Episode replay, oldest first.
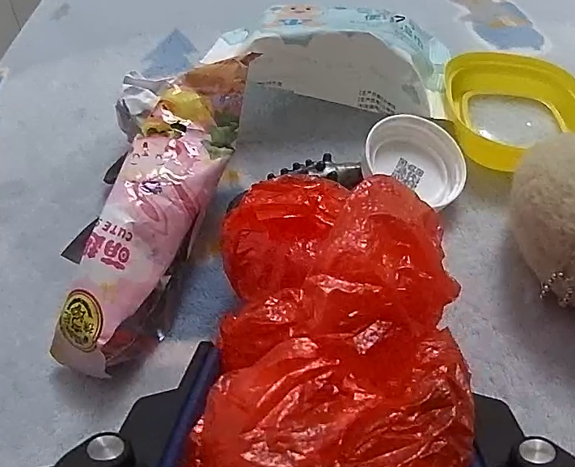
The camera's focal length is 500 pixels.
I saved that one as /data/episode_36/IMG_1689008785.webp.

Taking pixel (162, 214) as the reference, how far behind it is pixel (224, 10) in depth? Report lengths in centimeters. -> about 14.8 centimetres
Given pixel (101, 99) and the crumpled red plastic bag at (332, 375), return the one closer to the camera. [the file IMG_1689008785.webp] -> the crumpled red plastic bag at (332, 375)
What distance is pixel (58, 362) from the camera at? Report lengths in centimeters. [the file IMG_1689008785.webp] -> about 15.1 centimetres
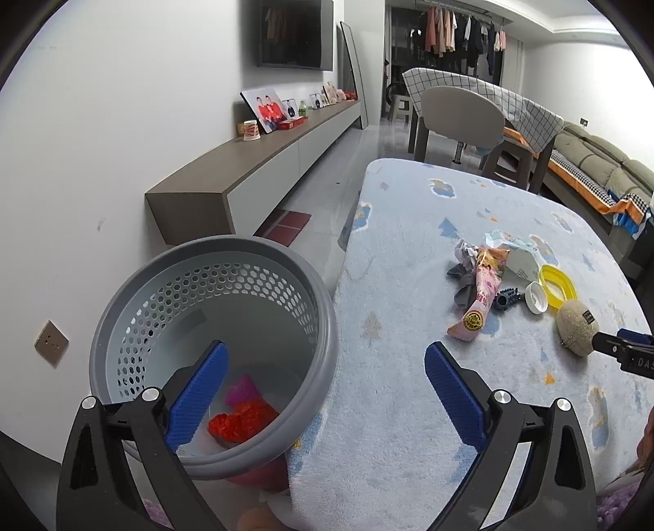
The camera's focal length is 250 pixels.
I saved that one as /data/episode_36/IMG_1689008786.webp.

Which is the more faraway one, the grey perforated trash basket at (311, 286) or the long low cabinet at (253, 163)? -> the long low cabinet
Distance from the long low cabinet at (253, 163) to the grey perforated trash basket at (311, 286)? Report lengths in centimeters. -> about 60.6 centimetres
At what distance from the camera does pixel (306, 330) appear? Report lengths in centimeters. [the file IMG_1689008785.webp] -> about 9.1 centimetres
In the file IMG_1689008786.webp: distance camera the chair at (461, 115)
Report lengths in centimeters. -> about 72.9 centimetres
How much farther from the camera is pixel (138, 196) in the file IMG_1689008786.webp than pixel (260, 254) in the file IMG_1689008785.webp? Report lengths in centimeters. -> 44.9 centimetres
